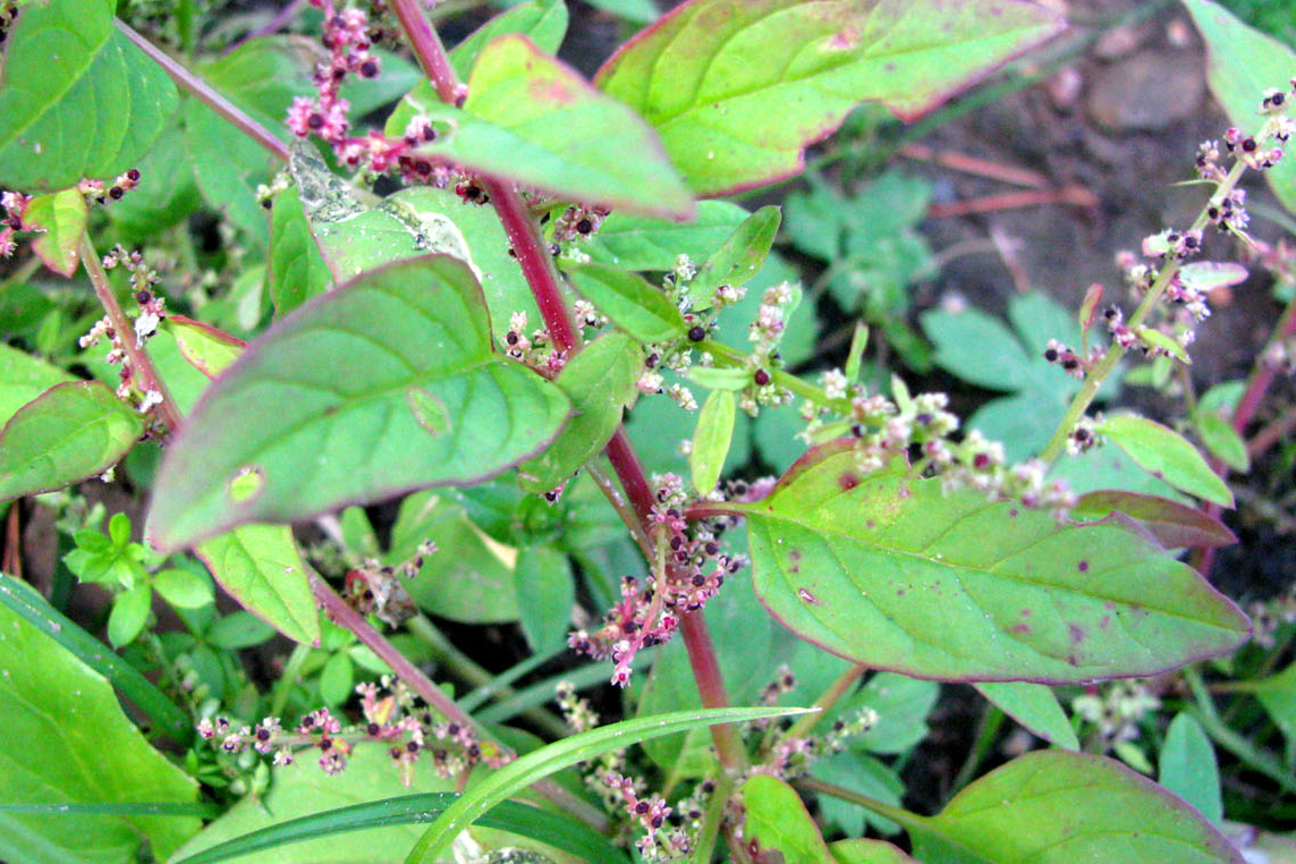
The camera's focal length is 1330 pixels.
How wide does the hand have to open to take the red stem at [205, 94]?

2 mm

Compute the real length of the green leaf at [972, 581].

52 mm

